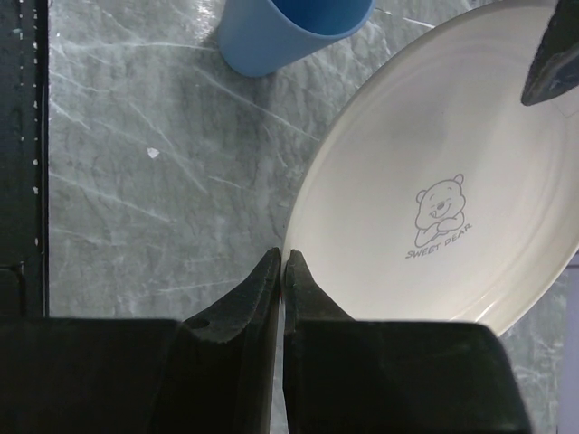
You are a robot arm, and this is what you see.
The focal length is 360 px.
From where the picture was taken, the spot at (473, 107) is about 161 millimeters away.
The spot at (516, 80) sits deeper in the scene than the spot at (364, 91), by 38 millimeters.
A string stretched from the spot at (495, 44) to the spot at (422, 57) would measure 36 millimeters.
The distance between the lens and the spot at (122, 49) is 279 millimeters.
From where the picture was taken, the spot at (495, 44) is about 138 millimeters away.
Depth comparison of the spot at (490, 212) and the spot at (422, 57): the farther is the spot at (490, 212).
